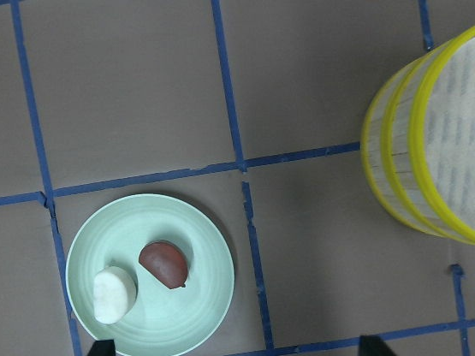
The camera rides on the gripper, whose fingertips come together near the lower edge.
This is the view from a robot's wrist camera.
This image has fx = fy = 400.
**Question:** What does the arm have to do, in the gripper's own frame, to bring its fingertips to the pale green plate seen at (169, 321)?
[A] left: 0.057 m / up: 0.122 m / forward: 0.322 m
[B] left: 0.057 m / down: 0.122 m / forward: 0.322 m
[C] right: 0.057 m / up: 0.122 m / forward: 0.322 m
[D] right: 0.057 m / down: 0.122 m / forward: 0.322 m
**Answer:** B

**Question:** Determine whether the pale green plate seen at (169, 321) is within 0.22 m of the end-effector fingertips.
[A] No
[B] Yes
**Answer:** A

